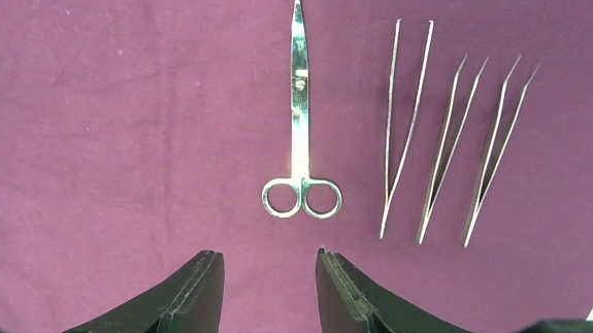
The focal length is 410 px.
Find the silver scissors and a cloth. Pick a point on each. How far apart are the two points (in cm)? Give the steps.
Silver scissors: at (300, 181), depth ≈ 26.6 cm
Cloth: at (118, 111), depth ≈ 26.5 cm
Gap in the image plane ≈ 12.8 cm
Depth gap = 26.6 - 26.5 = 0.1 cm
Straight-line distance = √(gap in the image plane² + depth gap²) = √(12.8² + 0.1²) = 12.8 cm
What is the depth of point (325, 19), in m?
0.223
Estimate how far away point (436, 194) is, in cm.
25.3
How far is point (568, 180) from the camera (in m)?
0.239
